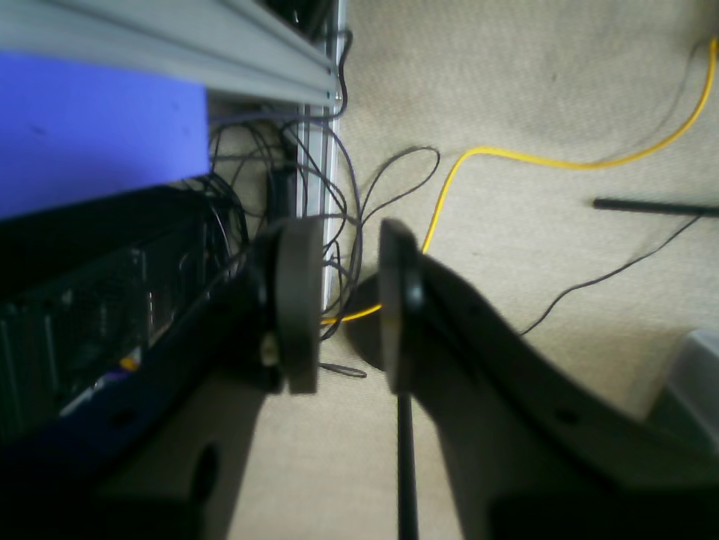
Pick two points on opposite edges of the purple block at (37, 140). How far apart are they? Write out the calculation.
True span ≈ 4.1 cm
Edges: (37, 56), (37, 210)
Span in the image = 210 − 56 = 154 px
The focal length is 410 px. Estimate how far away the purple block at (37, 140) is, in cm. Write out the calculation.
Depth = focal length × true span / span in the image = 410 × 4.1 / 154 = 10.9 cm
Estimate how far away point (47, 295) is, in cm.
39.0
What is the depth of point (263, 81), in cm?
31.9
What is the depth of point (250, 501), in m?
1.063
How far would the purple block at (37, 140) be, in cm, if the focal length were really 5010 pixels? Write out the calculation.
Depth = focal length × true span / span in the image = 5010 × 4.1 / 154 = 133.4 cm
